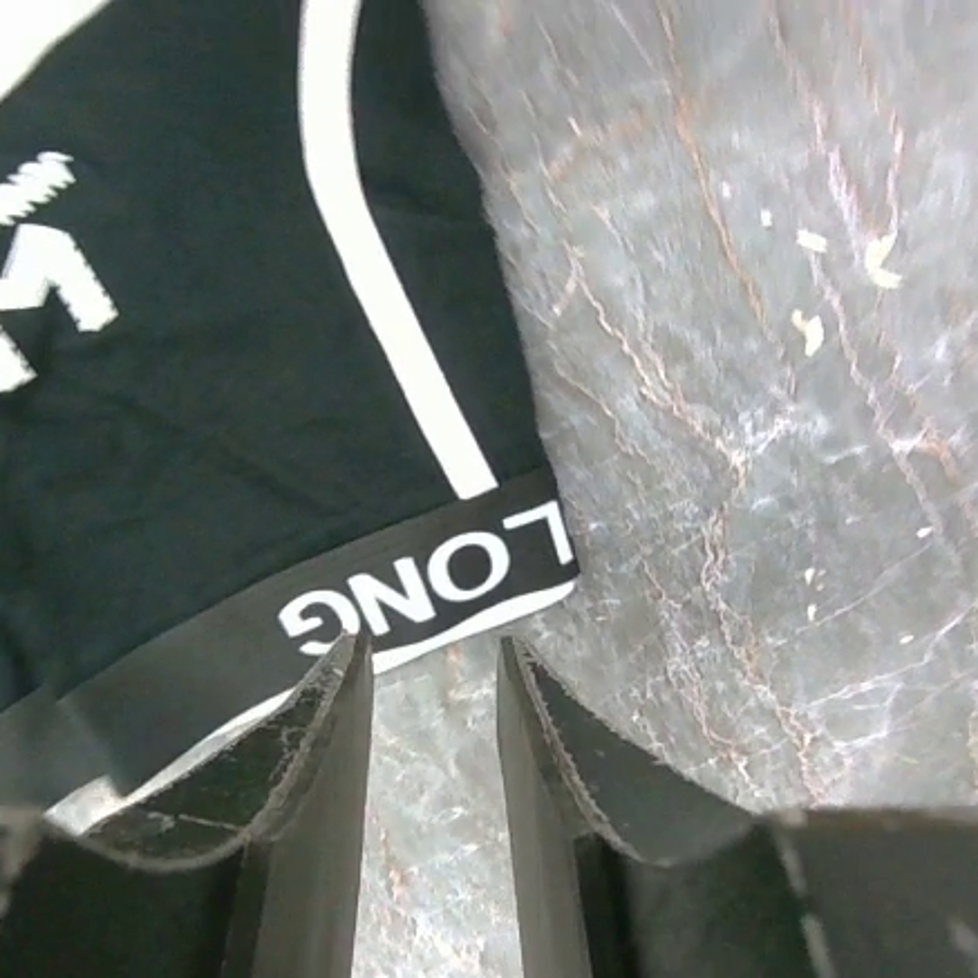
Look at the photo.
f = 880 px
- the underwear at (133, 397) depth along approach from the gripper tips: 8.4 centimetres
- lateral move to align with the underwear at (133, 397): Left 7.3 centimetres
